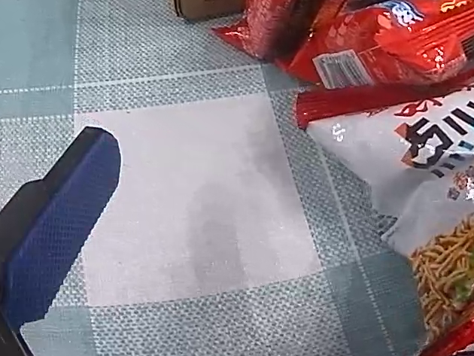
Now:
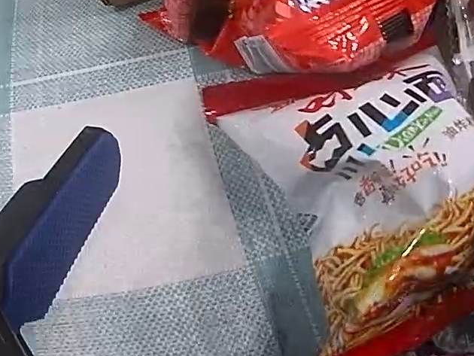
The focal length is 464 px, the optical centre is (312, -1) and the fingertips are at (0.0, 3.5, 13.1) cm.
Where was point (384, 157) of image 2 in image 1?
out of view
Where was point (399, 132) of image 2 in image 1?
out of view
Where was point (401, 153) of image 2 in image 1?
out of view
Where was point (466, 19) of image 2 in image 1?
out of view
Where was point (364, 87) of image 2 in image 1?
[450, 96]
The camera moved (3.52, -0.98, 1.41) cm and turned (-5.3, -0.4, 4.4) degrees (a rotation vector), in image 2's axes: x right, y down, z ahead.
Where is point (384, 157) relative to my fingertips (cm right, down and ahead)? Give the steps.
Same point in image 1: out of view, so can't triangulate
Depth by eye ≈ 12.1 cm
Right of the camera ≈ 2.0 cm
Down from the camera ≈ 4.3 cm
From the fingertips = (right, down, depth) − fingertips = (2.0, 4.3, 12.1) − (0.0, 3.5, 13.1) = (2.0, 0.8, -1.0) cm
If I closed now, would that point be between the fingertips? yes
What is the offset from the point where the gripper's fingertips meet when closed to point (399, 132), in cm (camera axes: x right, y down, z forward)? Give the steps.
Same point in image 1: out of view, so can't triangulate
Depth by eye ≈ 12.7 cm
Right of the camera ≈ 2.5 cm
Down from the camera ≈ 3.8 cm
From the fingertips = (right, down, depth) − fingertips = (2.5, 3.8, 12.7) − (0.0, 3.5, 13.1) = (2.5, 0.3, -0.4) cm
If I closed now, would that point be between the fingertips? maybe
